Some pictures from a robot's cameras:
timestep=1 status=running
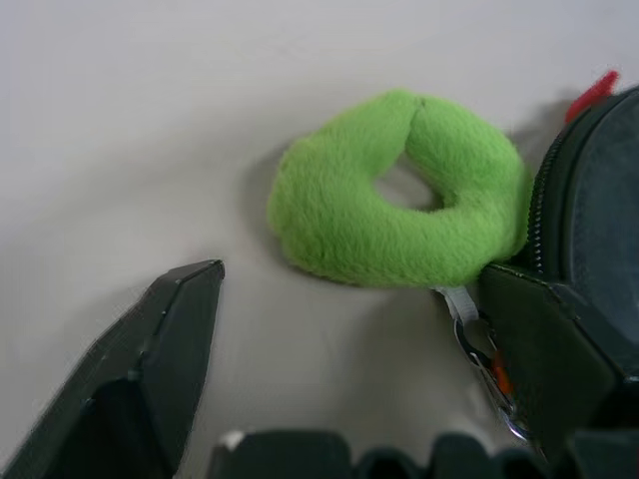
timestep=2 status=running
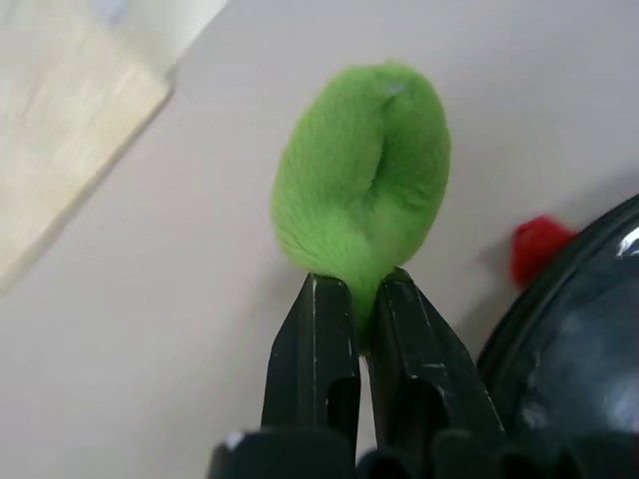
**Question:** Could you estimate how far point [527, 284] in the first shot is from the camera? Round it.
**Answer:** approximately 3 inches

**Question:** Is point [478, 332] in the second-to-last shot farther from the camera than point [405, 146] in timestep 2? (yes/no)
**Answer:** yes

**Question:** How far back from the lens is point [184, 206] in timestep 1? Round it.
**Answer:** approximately 4 inches

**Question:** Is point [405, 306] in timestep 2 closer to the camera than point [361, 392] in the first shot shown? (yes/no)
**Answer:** yes

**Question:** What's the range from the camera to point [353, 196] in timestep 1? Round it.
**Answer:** approximately 4 inches

